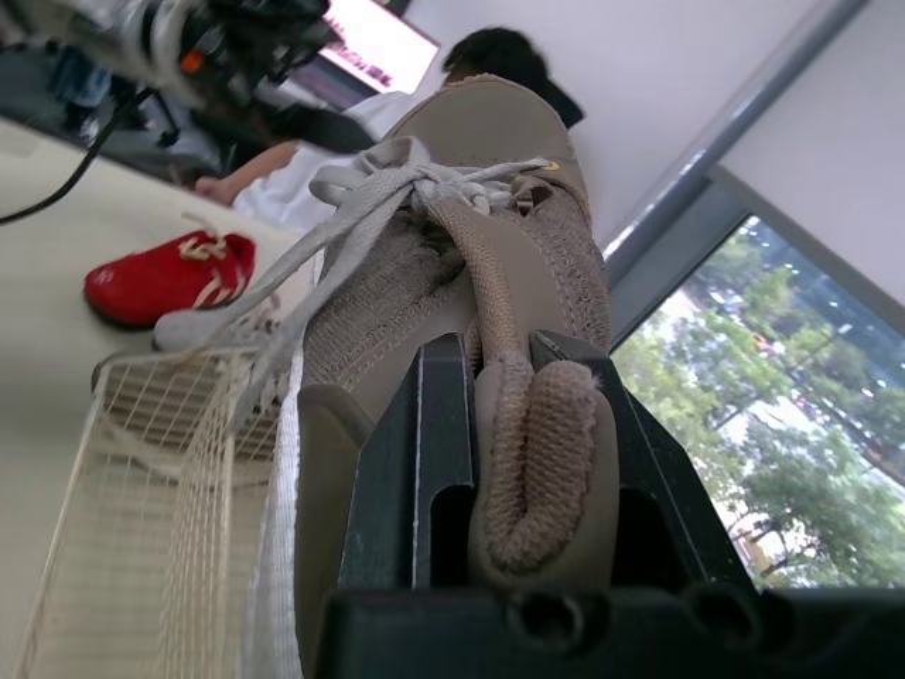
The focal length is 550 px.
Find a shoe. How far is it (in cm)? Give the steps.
Location: (202, 269)
Edge pixels: (89, 305), (254, 254)
Span in the image = sqrt((254 - 89)**2 + (305 - 254)**2) = 173 px
Physical span ~ 15.0 cm
Depth = focal length * physical span / span in the image = 550 * 15.0 / 173 = 47.7 cm
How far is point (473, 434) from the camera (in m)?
0.07
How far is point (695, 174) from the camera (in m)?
1.02
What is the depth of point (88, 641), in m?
0.29
